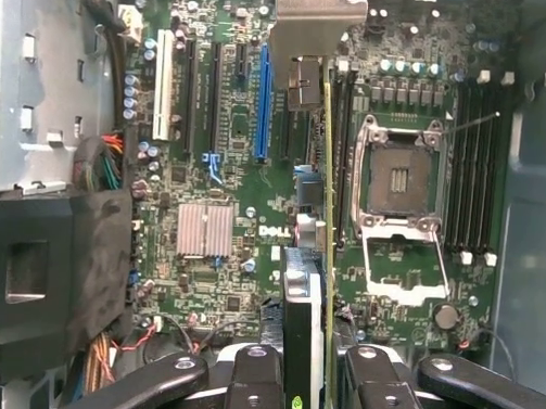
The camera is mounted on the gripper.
The estimated distance from the CPU socket at x=398, y=177 to the motherboard at x=210, y=139 is 16cm.
The camera sees the CPU socket at x=398, y=177 at a depth of 35cm.
The depth gap between point x=433, y=358 and the farther point x=106, y=148 is 21cm.
